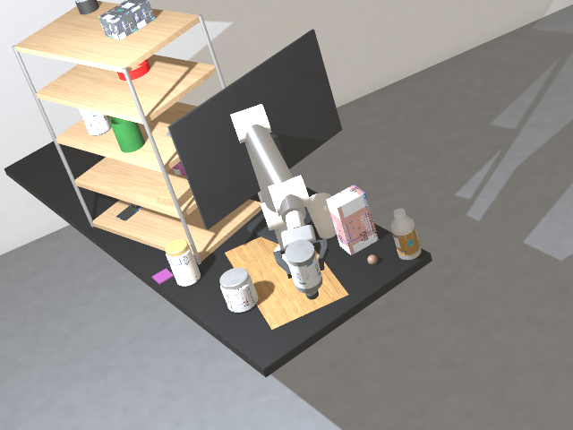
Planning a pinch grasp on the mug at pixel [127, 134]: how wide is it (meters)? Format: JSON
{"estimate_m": 0.07}

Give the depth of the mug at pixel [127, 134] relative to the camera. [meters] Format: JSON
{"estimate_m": 3.31}

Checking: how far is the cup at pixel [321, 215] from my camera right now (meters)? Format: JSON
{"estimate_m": 3.27}

